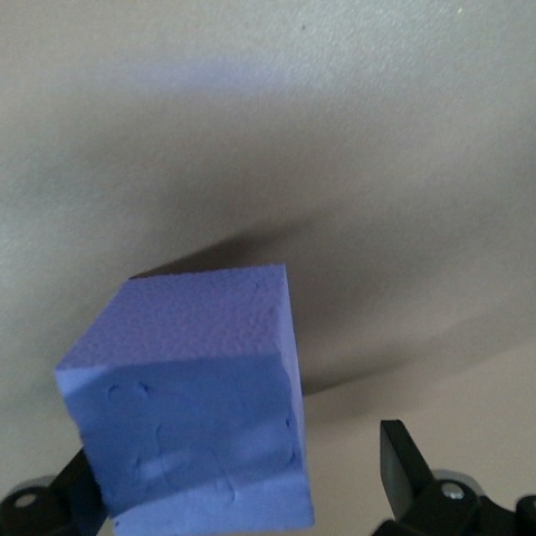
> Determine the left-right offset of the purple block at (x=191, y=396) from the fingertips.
1.2 cm left
